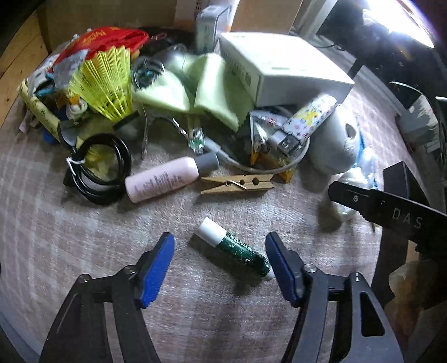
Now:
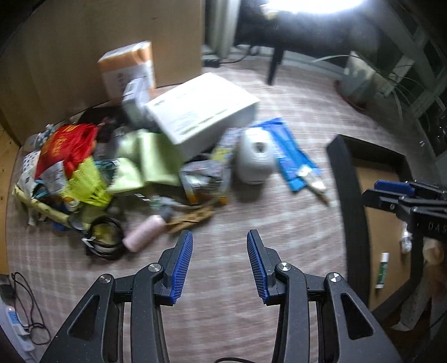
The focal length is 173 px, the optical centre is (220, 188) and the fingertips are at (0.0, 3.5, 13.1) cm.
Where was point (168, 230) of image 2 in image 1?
[199, 186]
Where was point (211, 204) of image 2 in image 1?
[271, 174]
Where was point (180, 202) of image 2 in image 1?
[229, 156]
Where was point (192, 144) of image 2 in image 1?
[276, 87]
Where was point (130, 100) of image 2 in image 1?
[208, 17]
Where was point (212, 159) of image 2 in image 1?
[296, 116]
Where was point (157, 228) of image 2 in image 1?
[183, 178]
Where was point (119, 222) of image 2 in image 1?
[129, 153]
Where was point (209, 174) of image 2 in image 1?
[291, 132]
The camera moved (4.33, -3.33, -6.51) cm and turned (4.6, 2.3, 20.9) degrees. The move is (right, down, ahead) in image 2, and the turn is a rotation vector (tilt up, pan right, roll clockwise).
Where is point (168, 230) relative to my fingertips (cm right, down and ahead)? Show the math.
Match in image 1: (199, 186)
Lens distortion: too large to triangulate
Depth ≈ 19.7 cm
Right of the camera ≈ -6.3 cm
Down from the camera ≈ 5.0 cm
From the fingertips = (right, down, depth) - fingertips = (-6.3, 5.0, 19.7) - (0.0, 3.5, 13.1) = (-6.3, 1.5, 6.6) cm
Between the fingers? no
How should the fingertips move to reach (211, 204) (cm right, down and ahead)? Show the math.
Match in image 1: (271, 174)
Lens distortion: small
Without the rotation = (271, 174) rotated by (-4.6, -2.3, -20.9) degrees = (258, 172)
Shift in x = 258 - 211 = 47 px
Pixels from centre = 258 - 220 = 38 px
Depth = (focal length * move right - pixels from centre * move ahead) / shift = (173 * 4.33 - 38 * (-6.51)) / 47 = (749.09 - (-247.38)) / 47 = 996.47 / 47 = 21.2 cm
Right of the camera = (x - centre x) * depth / focal length = (211 - 220) * 21.2 / 173 = -1.1 cm
Down from the camera = (y - centre y) * depth / focal length = (204 - 188) * 21.2 / 173 = 2.0 cm
From the fingertips = (right, down, depth) - fingertips = (-1.1, 2.0, 21.2) - (0.0, 3.5, 13.1) = (-1.1, -1.5, 8.1) cm
Between the fingers? no
